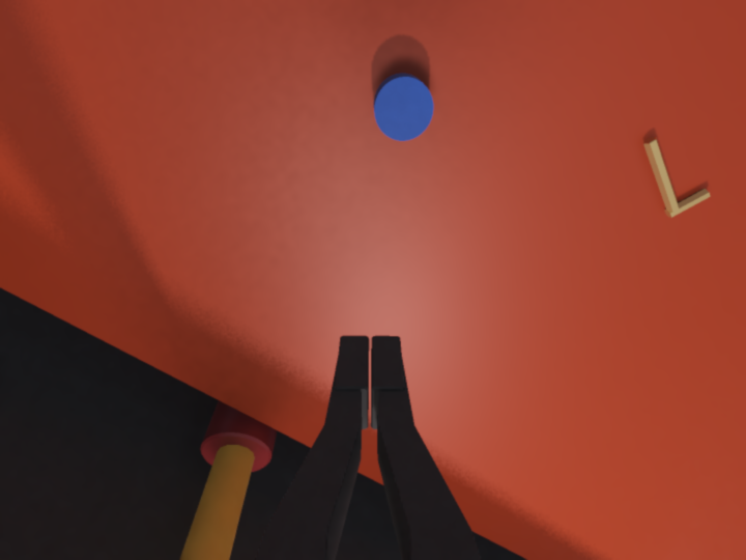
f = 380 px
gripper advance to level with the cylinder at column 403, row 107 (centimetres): 19.4
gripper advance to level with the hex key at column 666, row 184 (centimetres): 21.3
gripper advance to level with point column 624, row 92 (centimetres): 22.0
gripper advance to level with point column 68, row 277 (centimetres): 21.2
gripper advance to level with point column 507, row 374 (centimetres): 21.9
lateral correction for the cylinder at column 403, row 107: right
